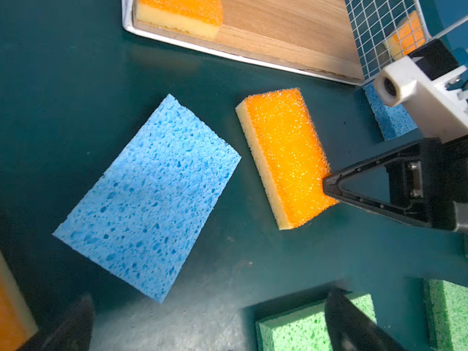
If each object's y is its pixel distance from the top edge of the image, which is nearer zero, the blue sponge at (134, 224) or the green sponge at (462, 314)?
the blue sponge
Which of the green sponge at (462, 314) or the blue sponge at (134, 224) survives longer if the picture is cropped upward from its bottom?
the blue sponge
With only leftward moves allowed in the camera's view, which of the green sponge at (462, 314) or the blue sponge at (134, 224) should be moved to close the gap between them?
the green sponge
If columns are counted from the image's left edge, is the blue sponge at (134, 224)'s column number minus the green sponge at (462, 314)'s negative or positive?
negative
